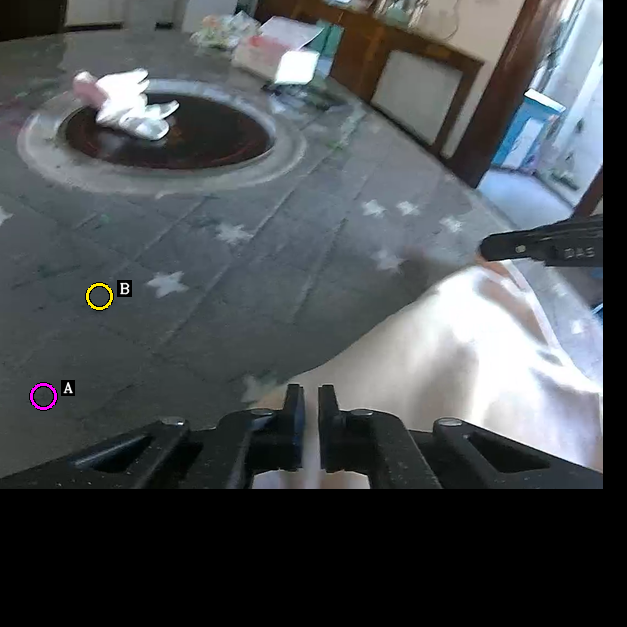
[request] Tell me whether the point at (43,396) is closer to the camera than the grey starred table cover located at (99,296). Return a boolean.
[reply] True
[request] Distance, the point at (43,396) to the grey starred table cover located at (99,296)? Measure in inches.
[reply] 2.8
